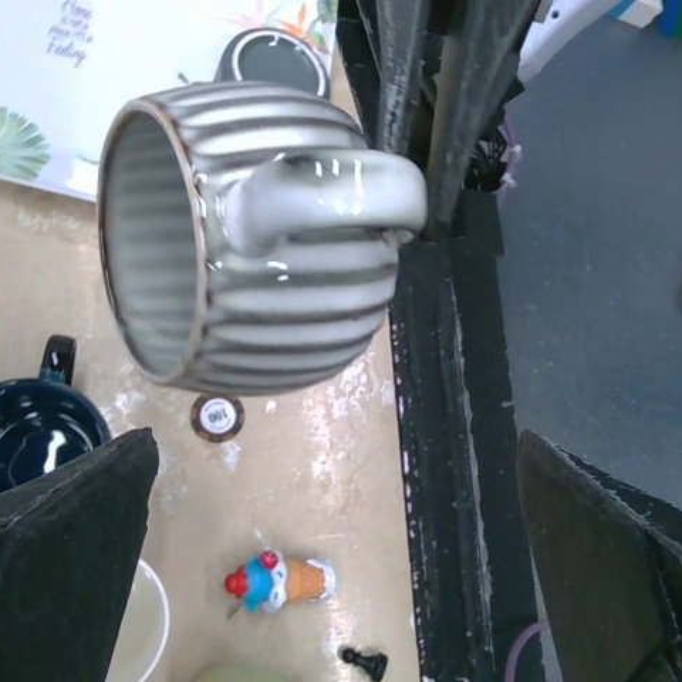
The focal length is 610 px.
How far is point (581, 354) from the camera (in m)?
0.594
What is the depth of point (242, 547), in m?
0.444
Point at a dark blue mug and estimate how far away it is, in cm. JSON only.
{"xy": [26, 425], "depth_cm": 39.9}
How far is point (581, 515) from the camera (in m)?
0.105
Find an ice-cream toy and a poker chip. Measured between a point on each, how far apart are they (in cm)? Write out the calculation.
Ice-cream toy: at (273, 581), depth ≈ 41.2 cm
Poker chip: at (219, 418), depth ≈ 45.9 cm
Offset across the image ≈ 11.5 cm
Depth offset = 45.9 - 41.2 = 4.7 cm
Distance = sqrt(offset across the image^2 + depth offset^2) = sqrt(11.5^2 + 4.7^2) = 12.4 cm
